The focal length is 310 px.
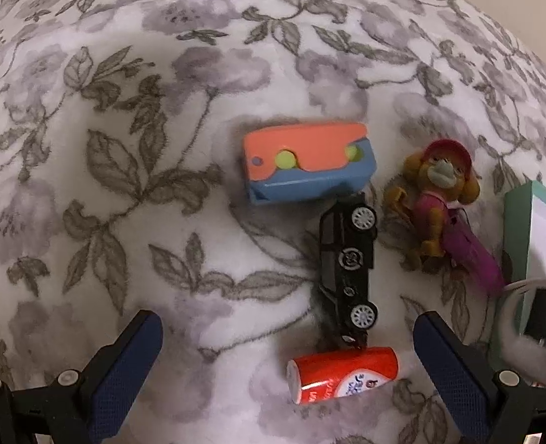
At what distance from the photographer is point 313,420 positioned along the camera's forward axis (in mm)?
133

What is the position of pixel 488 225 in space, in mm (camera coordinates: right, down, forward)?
(151, 2, 176)

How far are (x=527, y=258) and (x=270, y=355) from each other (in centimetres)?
16.6

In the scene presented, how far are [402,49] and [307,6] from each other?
0.281 feet

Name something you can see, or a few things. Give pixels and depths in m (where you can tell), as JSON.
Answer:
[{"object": "white band", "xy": [516, 317]}, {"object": "black toy car", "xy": [350, 263], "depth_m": 0.129}, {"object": "pink cap", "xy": [449, 155], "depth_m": 0.150}, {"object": "red can", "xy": [342, 374], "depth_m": 0.120}]

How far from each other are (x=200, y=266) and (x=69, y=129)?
0.126 m

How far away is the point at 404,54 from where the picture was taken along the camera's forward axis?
8.00 inches

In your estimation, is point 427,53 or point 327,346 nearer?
point 327,346

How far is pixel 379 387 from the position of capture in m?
0.141

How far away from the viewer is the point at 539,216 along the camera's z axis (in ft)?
0.599

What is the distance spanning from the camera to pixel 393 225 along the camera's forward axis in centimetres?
16.6

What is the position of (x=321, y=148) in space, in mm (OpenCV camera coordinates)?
(24, -38, 151)

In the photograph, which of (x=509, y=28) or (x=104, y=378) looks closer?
(x=104, y=378)

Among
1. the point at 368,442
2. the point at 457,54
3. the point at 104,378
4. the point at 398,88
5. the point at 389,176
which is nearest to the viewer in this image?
the point at 104,378

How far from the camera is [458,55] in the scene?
222 mm

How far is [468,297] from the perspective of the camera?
16.1 cm

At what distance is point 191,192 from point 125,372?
9.9 centimetres

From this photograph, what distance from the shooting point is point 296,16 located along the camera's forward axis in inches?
7.96
